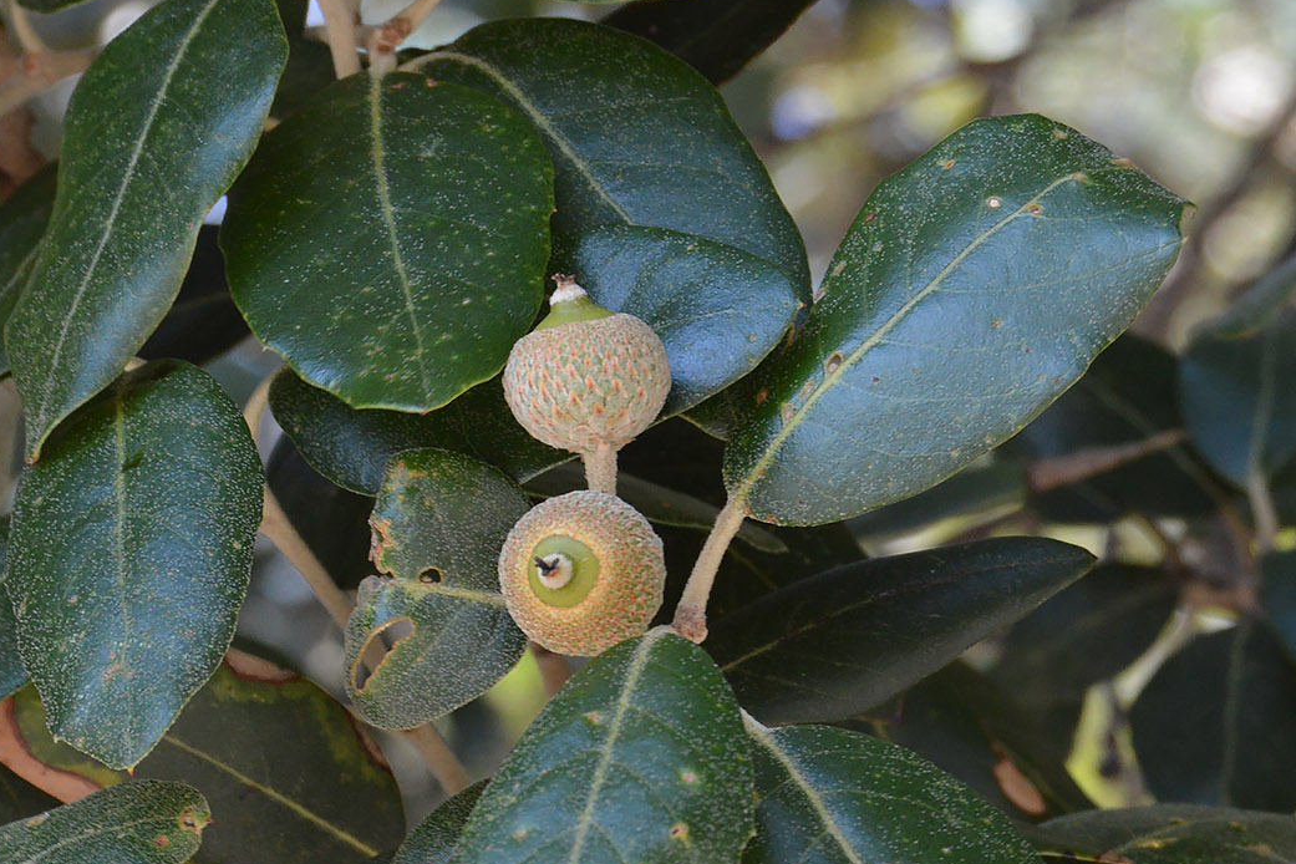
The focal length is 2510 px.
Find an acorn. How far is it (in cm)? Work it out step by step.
Position in the image: (586, 375)
Endpoints: (508, 359), (667, 392)
Span in the image = sqrt((667 - 508)^2 + (392 - 359)^2) = 162 px
Real span: about 1.3 cm
Distance from the camera = focal length * real span / span in the image = 2510 * 1.3 / 162 = 20.1 cm
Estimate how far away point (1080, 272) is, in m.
0.198
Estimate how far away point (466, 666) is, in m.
0.206
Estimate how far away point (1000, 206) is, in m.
0.204
